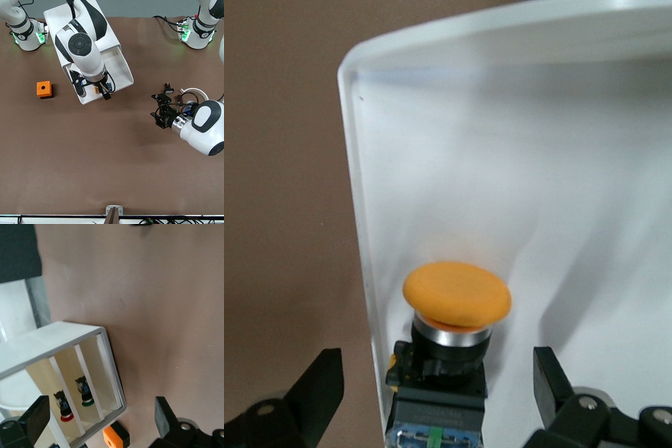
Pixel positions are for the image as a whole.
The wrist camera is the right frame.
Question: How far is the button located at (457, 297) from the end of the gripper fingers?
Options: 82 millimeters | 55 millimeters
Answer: 55 millimeters

